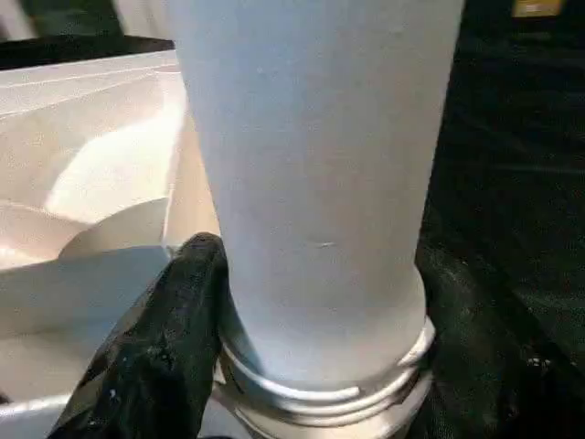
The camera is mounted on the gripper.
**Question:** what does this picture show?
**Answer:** a close-up of a pale cylinder with a ringed base held between two dark gripper fingers, with a white compartmented container on the left and a dark background on the right.

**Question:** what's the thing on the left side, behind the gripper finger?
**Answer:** it's a white container with curved dividers inside.

**Question:** distance from the threaded collar @ (320,390) to point (289,81), in centimeters? Number only.
**Answer:** 6.2

**Question:** Point (376,303) and point (265,343): distance, in centimeters? Number only.
**Answer:** 2.4

**Question:** Taking 4.4 centimetres as the threshold, is point (376,303) beyond it from the camera?
**Answer:** yes

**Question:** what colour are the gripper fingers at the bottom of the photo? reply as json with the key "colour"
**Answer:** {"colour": "black"}

**Question:** What's the distance to the threaded collar @ (320,390) from the camera position, in centimeters? Number only.
**Answer:** 7.6

